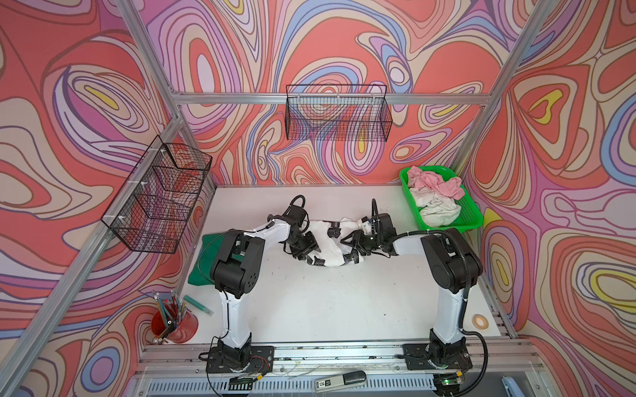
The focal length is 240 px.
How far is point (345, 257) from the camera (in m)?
0.942
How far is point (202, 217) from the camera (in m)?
1.167
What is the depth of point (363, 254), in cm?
95.1
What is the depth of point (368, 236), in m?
0.917
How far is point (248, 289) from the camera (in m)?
0.548
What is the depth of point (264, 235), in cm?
60.2
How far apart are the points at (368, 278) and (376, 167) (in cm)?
56.0
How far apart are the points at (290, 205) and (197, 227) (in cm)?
53.8
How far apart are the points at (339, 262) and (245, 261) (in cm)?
48.3
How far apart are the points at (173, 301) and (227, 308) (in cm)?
27.7
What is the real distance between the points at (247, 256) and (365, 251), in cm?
51.2
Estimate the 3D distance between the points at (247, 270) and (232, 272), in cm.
3.3
